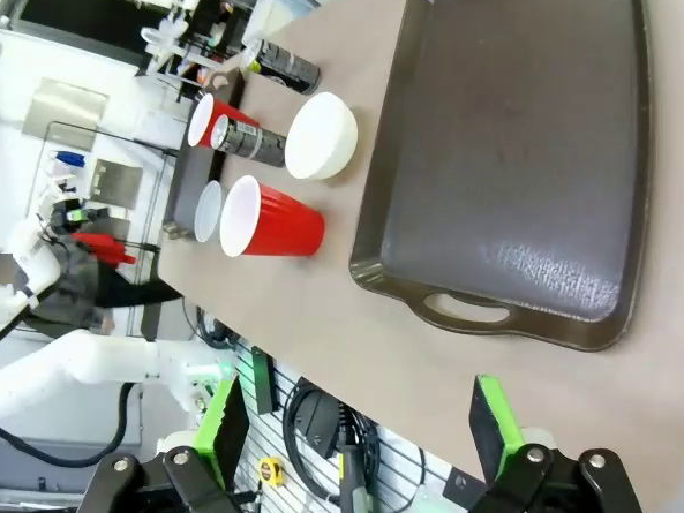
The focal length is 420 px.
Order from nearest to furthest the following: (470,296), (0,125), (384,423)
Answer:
(470,296), (384,423), (0,125)

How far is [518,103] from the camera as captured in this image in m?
0.344

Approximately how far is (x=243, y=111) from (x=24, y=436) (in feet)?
15.189

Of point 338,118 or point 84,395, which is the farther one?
point 84,395

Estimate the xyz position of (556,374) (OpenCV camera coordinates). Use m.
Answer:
(0.165, 0.090, 0.285)

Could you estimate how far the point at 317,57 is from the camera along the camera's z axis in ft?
2.129

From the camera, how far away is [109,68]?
3007 mm

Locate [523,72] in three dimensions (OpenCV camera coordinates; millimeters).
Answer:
(169, -174, 342)

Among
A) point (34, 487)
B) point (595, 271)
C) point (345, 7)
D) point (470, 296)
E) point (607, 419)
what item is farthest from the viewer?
point (34, 487)

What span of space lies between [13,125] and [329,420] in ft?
12.143

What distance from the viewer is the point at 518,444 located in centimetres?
9.4

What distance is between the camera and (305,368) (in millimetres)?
523

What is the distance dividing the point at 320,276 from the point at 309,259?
0.035 metres

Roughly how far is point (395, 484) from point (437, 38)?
60.8cm

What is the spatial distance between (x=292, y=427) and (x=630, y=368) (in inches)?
24.91

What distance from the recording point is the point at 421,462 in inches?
20.79

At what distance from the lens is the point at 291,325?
56.2 centimetres

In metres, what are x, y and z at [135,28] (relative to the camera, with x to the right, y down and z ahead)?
(-1.013, -1.128, 1.673)

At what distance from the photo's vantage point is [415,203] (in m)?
0.422

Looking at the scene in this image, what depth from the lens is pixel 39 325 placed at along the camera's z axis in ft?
10.786

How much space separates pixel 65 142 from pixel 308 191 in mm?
3475

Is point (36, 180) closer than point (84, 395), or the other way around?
point (36, 180)

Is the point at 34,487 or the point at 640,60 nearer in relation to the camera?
the point at 640,60
